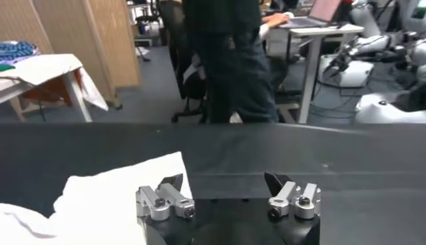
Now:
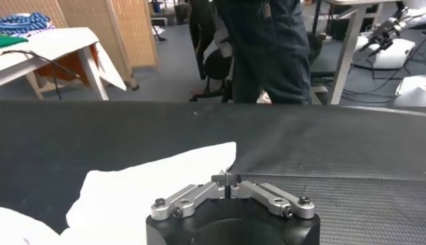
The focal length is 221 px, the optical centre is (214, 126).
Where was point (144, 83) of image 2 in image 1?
[128, 102]
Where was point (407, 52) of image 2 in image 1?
[367, 72]
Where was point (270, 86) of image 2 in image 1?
[239, 106]
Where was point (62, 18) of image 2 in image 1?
[47, 42]
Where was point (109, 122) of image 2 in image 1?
[88, 141]
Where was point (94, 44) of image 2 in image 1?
[78, 69]
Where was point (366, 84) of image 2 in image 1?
[334, 101]
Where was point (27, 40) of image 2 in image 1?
[14, 67]
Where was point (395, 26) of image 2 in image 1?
[349, 51]
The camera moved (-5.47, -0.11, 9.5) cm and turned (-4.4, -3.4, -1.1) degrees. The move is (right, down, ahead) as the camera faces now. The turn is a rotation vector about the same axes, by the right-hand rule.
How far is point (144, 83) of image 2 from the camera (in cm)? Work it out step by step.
Match in image 1: (128, 102)
Lens distortion: small
With the camera's turn undone = (128, 102) rotated by (4.4, 3.4, 1.1) degrees = (143, 84)
Shift in x = 143 − 144 = -1 px, too small to triangulate
Estimated depth ≈ 213.4 cm
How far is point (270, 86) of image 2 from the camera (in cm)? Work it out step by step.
Match in image 1: (239, 106)
Lens distortion: small
With the camera's turn undone = (239, 106) rotated by (4.4, 3.4, 1.1) degrees = (253, 89)
Shift in x = 253 − 270 = -17 px
Pixels from centre = 253 − 214 = 39 px
Depth = (focal length × move right − pixels from centre × move ahead) / shift = (221 × (-5.47) − 39 × 9.5) / (-17) = (-1208.87 − 370.5) / (-17) = -1579.37 / (-17) = 92.9 cm
